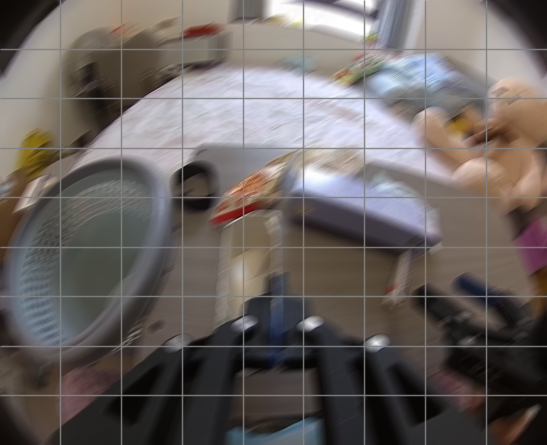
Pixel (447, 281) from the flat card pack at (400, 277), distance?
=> 95 mm.
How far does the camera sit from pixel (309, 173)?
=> 190 mm.
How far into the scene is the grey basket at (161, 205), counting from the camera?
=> 175 mm.
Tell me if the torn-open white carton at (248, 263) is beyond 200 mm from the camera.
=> No.
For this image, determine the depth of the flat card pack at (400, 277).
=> 168 mm.
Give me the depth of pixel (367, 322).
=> 156 mm.
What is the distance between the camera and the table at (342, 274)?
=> 181 mm.
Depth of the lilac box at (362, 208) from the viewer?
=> 170 mm.
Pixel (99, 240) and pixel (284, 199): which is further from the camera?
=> Pixel (99, 240).
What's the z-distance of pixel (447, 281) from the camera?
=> 186 mm.
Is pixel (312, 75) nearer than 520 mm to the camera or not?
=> No.
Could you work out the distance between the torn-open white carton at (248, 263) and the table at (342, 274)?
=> 90 mm.
